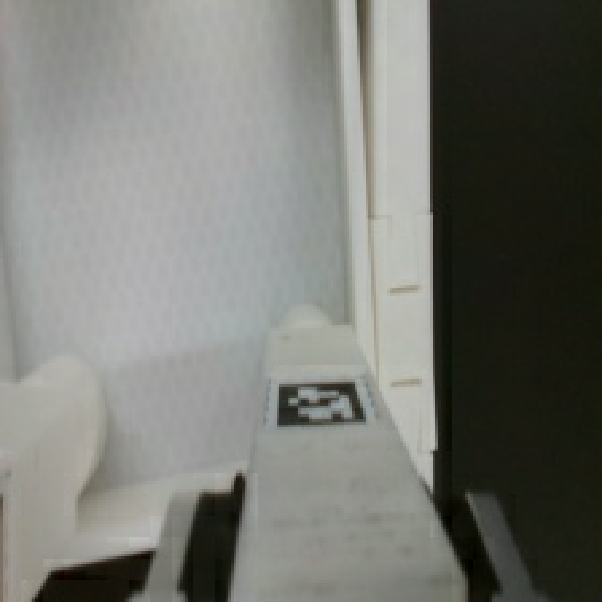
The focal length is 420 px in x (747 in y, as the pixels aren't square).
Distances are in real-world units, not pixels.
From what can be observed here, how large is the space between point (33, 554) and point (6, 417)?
2.5 centimetres

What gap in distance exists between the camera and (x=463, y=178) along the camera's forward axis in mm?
181

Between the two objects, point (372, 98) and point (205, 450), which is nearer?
point (372, 98)

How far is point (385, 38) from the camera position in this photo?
0.148 metres

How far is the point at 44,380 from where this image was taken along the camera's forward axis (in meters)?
0.163

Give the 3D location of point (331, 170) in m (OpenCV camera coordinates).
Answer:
(0.011, -0.030, 0.177)

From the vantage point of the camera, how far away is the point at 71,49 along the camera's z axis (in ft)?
0.558

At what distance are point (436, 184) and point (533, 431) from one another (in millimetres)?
77

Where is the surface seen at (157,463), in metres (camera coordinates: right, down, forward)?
(-0.064, 0.041, 0.185)

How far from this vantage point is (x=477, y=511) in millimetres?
81

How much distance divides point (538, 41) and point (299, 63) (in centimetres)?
10.0

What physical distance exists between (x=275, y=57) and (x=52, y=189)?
0.096 metres

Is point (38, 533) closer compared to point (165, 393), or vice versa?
point (38, 533)

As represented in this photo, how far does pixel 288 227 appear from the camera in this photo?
0.587 feet

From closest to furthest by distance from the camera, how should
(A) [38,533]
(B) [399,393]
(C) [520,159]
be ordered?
1. (A) [38,533]
2. (B) [399,393]
3. (C) [520,159]

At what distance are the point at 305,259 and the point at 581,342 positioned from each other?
12.4 cm

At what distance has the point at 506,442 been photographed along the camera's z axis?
191 millimetres

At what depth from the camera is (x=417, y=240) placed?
0.154m

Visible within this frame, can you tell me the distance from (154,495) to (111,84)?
0.095m

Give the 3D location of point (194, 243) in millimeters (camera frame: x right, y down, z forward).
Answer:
(-46, -13, 178)

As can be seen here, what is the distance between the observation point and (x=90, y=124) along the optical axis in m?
0.173

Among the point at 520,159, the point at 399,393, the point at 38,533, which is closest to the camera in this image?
the point at 38,533
